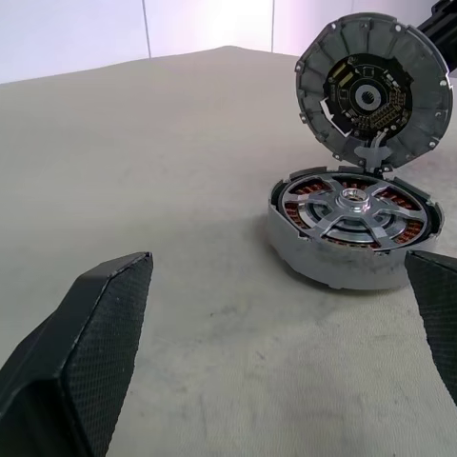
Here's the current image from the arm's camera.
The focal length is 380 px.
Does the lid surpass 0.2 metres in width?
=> No.
